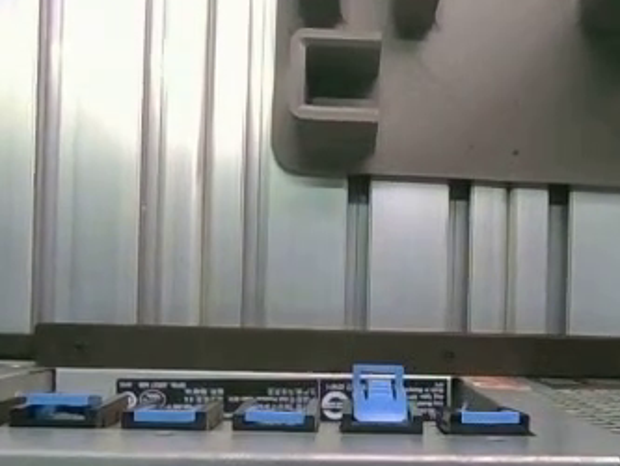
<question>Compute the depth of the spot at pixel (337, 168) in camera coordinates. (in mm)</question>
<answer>Close to 287 millimeters.</answer>
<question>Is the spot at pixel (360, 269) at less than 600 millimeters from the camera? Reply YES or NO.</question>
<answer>YES.</answer>
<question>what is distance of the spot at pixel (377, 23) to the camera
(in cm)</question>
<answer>It's about 28.9 centimeters away.</answer>
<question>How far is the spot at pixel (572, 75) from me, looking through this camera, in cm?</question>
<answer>Depth: 28.5 centimeters.</answer>
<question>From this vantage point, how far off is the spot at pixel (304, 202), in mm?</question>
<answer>290 millimeters or so.</answer>
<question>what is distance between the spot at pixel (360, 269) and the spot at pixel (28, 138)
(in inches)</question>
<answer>5.3 inches</answer>
